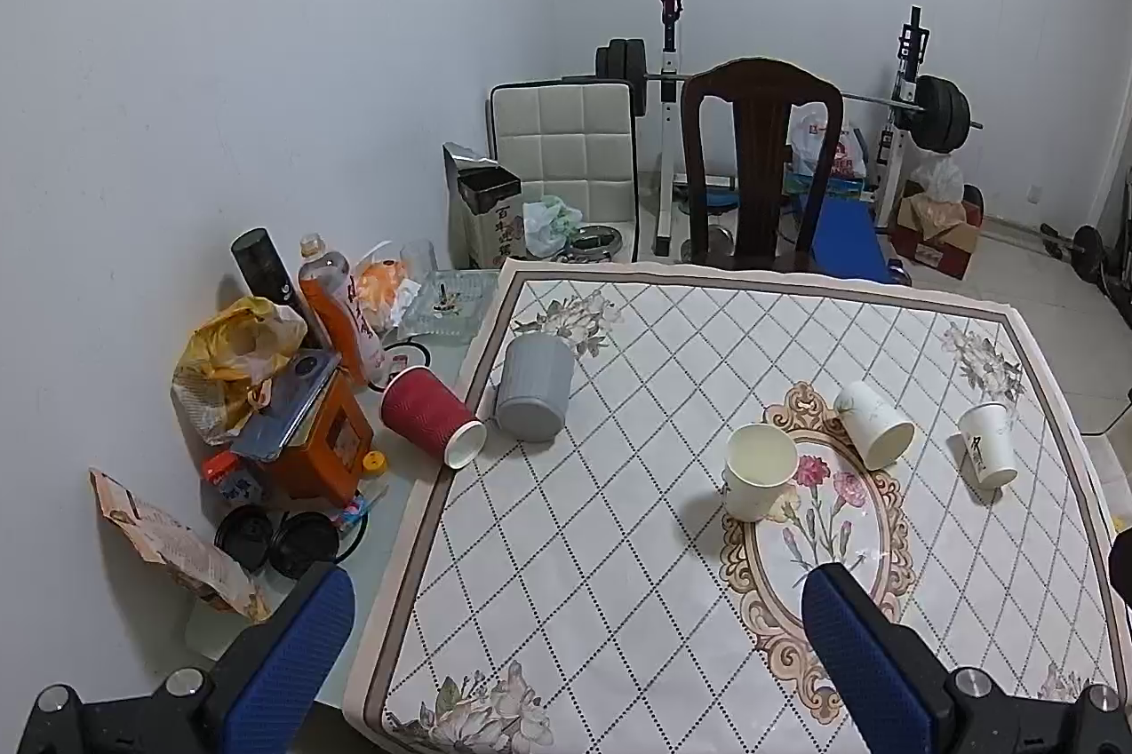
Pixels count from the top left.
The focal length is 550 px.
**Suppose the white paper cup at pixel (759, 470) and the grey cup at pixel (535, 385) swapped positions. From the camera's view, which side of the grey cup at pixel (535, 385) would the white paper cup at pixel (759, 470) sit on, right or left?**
Left.

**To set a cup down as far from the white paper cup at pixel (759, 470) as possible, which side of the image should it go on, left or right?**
Left.

